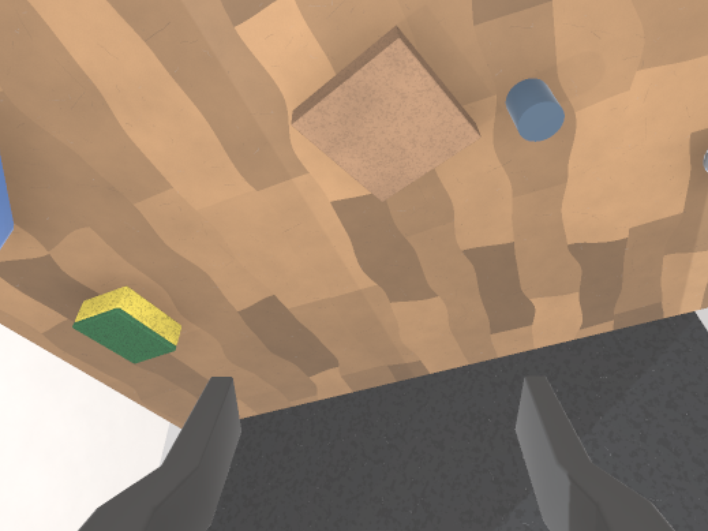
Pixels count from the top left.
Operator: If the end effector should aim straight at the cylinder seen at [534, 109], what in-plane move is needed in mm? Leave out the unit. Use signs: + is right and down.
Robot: [+109, -17]
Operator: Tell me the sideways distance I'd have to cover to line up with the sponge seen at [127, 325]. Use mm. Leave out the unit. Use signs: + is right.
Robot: -257
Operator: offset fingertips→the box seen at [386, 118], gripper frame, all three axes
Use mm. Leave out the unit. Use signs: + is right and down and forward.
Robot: [+4, -10, +258]
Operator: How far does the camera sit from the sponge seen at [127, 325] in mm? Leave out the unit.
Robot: 472
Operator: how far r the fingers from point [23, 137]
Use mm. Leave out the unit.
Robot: 375
